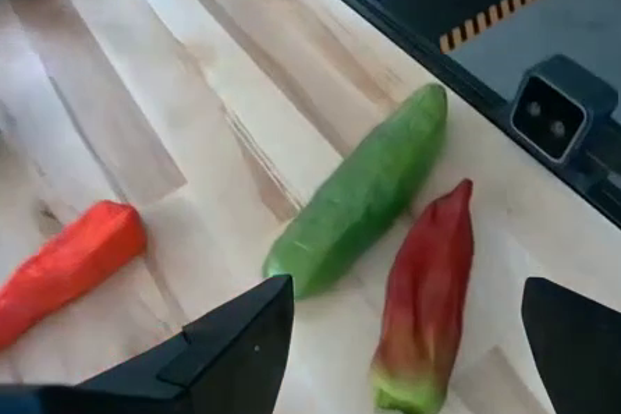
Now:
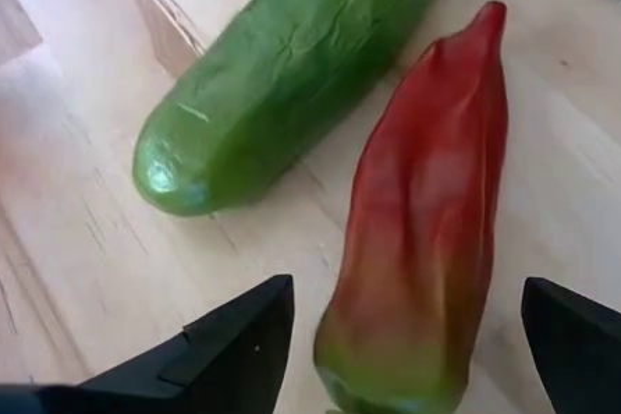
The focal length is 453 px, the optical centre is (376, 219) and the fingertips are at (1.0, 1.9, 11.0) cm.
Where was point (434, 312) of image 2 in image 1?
[429, 358]
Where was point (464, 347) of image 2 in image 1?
[444, 377]
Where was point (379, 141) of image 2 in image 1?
[400, 264]
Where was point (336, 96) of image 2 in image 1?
[373, 232]
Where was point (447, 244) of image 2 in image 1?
[435, 323]
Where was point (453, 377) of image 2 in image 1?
[440, 391]
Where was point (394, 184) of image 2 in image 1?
[409, 290]
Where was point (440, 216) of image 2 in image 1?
[433, 308]
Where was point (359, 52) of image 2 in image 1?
[388, 207]
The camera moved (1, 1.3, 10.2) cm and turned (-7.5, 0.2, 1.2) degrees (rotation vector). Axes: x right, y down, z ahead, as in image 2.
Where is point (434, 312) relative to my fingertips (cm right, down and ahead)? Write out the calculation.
In image 1: (429, 358)
Lens distortion: small
Corrected for the turn = (429, 358) rotated by (7.5, -0.2, -1.2) degrees = (428, 294)
Shift in y = 294 - 312 = -18 px
Pixels from centre = 294 - 219 = 75 px
Depth = (focal length × move down - pixels from centre × move ahead) / shift = (453 × 1.3 - 75 × 10.2) / (-18) = (588.9 - 765) / (-18) = -176.1 / (-18) = 9.8 cm
Right of the camera = (x - centre x) × depth / focal length = (434 - 376) × 9.8 / 453 = 1.3 cm
Down from the camera = (y - centre y) × depth / focal length = (312 - 219) × 9.8 / 453 = 2.0 cm
Offset = (right, down, depth) - fingertips = (1.3, 2.0, 9.8) - (1.0, 1.9, 11.0) = (0.3, 0.1, -1.2) cm
If I closed now, would that point be between the fingertips? yes
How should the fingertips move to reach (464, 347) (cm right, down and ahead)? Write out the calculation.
In image 1: (444, 377)
Lens distortion: small
Corrected for the turn = (444, 377) rotated by (7.5, -0.2, -1.2) degrees = (443, 312)
Shift in y = 312 - 347 = -35 px
Pixels from centre = 312 - 219 = 93 px
Depth = (focal length × move down - pixels from centre × move ahead) / shift = (453 × 1.3 - 93 × 10.2) / (-35) = (588.9 - 948.6) / (-35) = -359.7 / (-35) = 10.3 cm
Right of the camera = (x - centre x) × depth / focal length = (464 - 376) × 10.3 / 453 = 2.0 cm
Down from the camera = (y - centre y) × depth / focal length = (347 - 219) × 10.3 / 453 = 2.9 cm
Offset = (right, down, depth) - fingertips = (2.0, 2.9, 10.3) - (1.0, 1.9, 11.0) = (1.0, 1.0, -0.7) cm
If I closed now, would that point be between the fingertips? yes
